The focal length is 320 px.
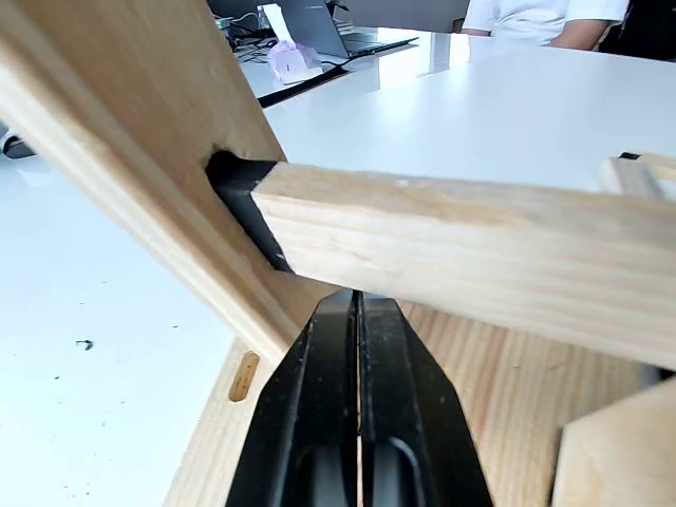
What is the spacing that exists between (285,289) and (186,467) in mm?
113

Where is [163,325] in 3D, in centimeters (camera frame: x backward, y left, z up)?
(-22.5, 13.1, -3.6)

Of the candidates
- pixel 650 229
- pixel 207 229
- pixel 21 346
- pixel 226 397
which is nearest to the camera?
pixel 650 229

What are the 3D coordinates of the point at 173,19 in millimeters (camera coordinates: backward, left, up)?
(-85, 47, 68)

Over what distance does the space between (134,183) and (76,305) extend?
0.24 m

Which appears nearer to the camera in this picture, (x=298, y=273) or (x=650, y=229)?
(x=650, y=229)

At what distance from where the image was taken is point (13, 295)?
0.870ft

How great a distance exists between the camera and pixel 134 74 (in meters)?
0.08

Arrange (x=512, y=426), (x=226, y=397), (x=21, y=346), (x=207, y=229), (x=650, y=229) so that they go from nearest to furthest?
(x=650, y=229) < (x=207, y=229) < (x=512, y=426) < (x=226, y=397) < (x=21, y=346)

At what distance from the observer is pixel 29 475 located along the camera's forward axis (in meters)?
0.16

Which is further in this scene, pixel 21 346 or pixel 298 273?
pixel 21 346

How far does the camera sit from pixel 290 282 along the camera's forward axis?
0.12m

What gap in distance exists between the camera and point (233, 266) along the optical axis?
0.305 ft

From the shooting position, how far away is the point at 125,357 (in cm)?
20.8

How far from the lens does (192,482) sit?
0.15 metres

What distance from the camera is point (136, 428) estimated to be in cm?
17.3

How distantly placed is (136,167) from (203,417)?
145 millimetres

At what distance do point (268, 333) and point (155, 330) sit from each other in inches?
6.18

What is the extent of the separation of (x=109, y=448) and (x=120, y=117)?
6.80 inches

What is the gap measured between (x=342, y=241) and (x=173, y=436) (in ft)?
0.51

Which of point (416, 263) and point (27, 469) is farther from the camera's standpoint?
point (27, 469)

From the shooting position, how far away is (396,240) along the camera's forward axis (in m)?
0.08

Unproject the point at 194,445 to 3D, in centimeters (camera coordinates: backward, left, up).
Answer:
(-16.3, 7.9, -8.6)
